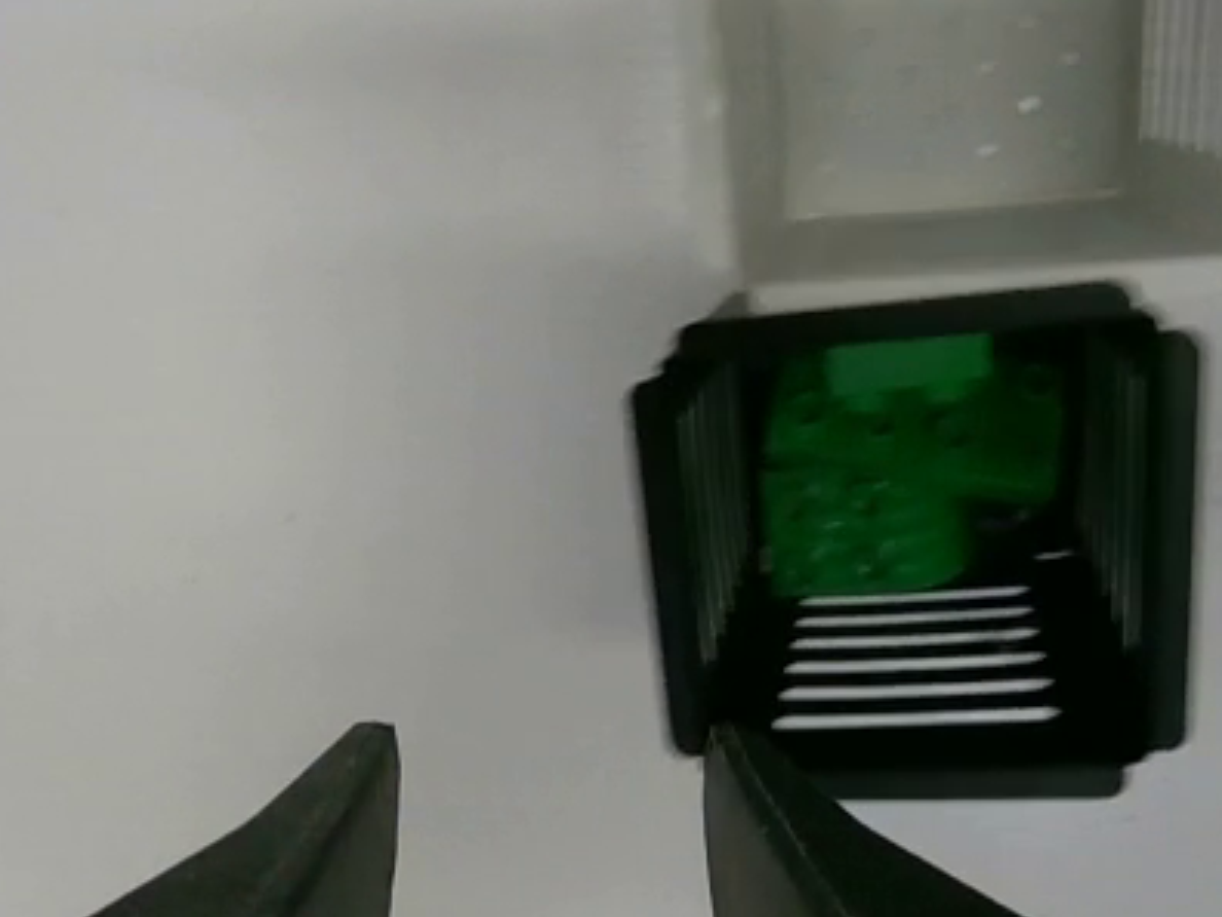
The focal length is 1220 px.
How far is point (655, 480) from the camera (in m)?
0.20
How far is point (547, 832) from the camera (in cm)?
35.8
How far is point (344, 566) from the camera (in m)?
0.34
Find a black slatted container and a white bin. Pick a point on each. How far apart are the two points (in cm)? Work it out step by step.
Black slatted container: at (1026, 680), depth ≈ 23.2 cm
White bin: at (985, 41), depth ≈ 25.9 cm
Difference in the image plane ≈ 13.5 cm
Depth difference = 25.9 − 23.2 = 2.7 cm
Distance = √(difference in the image plane² + depth difference²) = √(13.5² + 2.7²) = 13.8 cm
